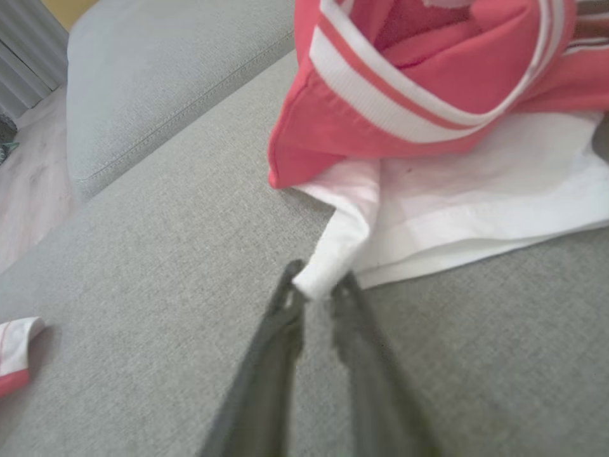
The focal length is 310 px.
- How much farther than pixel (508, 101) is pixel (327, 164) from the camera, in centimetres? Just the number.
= 3.4
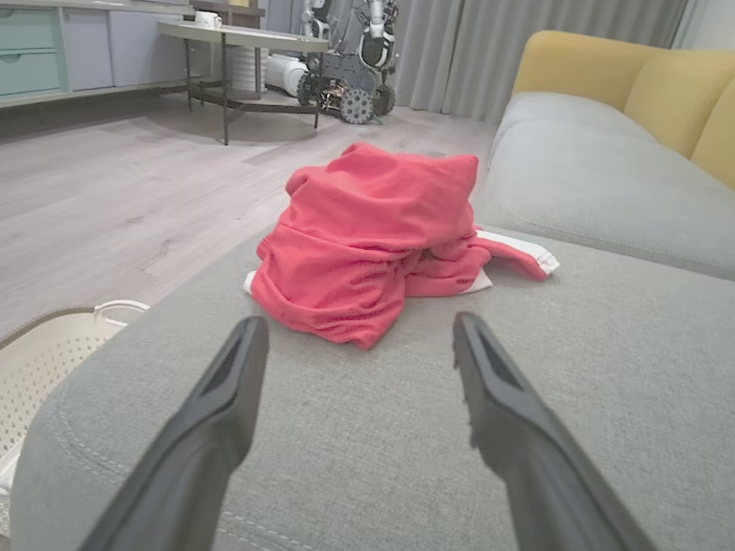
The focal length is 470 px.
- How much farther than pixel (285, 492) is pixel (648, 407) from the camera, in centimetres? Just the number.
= 6.1
